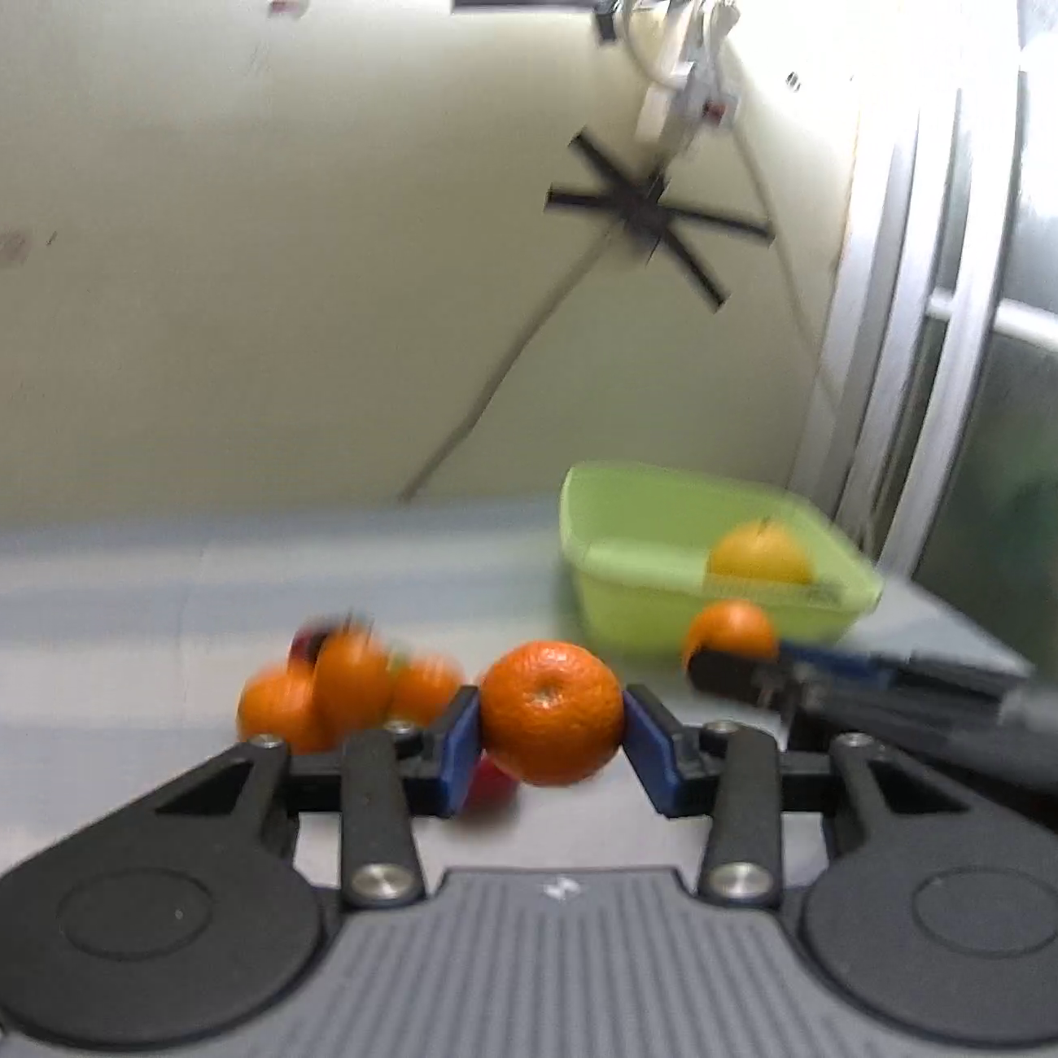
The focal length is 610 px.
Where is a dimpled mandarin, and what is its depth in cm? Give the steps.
Location: (550, 710)
Opposite edges: (548, 640), (556, 786)
Size in pixels = √((556 - 548)² + (786 - 640)²) = 146 px
Actual size ≈ 3.3 cm
Distance from the camera = focal length · actual size / size in pixels = 610 · 3.3 / 146 = 13.8 cm
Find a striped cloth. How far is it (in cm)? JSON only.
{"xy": [98, 618], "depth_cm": 26.3}
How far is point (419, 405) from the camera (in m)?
0.46
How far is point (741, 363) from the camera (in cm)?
56.5
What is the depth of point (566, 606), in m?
0.35
